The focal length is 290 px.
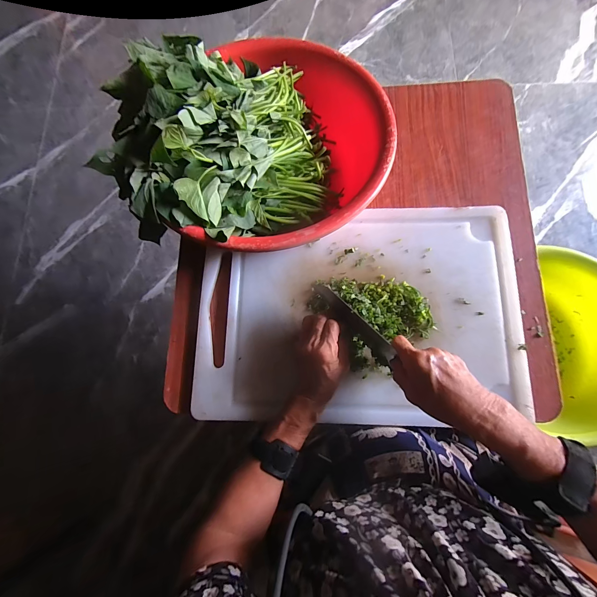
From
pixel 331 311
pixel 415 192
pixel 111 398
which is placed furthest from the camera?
pixel 111 398

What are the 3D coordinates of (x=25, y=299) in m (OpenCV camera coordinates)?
(-0.826, 0.002, 0.873)

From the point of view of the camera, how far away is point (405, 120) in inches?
20.10

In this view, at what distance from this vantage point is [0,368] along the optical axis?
31.87 inches

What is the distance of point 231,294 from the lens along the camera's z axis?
45.5cm

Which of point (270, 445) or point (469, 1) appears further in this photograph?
point (469, 1)

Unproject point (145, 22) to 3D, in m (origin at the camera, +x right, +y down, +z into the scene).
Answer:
(-0.602, -1.087, 1.137)

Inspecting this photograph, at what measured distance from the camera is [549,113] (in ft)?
3.387

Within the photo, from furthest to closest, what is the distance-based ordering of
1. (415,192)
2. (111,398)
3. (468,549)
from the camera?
1. (111,398)
2. (415,192)
3. (468,549)

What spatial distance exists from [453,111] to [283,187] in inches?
14.41

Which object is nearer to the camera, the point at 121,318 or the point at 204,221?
the point at 204,221

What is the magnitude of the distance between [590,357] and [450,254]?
0.466 m

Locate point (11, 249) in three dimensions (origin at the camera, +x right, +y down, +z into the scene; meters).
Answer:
(-0.898, -0.152, 0.901)

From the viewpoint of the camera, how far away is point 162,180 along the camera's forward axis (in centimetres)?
35.8

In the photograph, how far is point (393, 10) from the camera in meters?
1.126

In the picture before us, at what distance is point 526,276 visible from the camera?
449 millimetres

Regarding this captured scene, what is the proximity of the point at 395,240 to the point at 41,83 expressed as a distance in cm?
146.0

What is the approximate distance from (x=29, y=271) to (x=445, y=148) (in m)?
1.173

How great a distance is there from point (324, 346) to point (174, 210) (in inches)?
9.60

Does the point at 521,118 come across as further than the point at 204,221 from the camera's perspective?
Yes

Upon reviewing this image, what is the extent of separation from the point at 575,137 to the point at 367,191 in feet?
3.972

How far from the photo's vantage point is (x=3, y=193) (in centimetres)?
96.1

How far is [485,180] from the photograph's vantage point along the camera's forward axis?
1.580 ft
